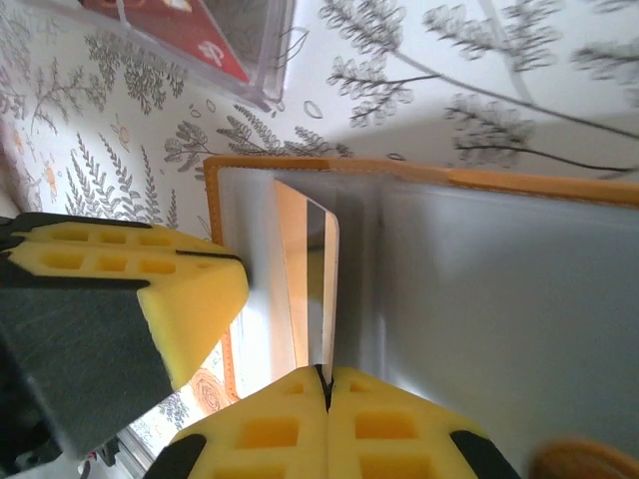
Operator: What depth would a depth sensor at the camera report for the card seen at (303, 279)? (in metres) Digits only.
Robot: 0.121
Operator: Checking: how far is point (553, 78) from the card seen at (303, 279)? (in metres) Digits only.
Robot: 0.082
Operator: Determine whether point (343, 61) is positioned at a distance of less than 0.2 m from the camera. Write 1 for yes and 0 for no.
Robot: 1
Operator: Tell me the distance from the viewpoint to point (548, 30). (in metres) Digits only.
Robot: 0.072
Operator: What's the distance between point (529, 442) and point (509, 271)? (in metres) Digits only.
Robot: 0.041
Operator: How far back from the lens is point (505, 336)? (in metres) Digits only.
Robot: 0.087
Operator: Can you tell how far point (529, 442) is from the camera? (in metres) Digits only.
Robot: 0.089
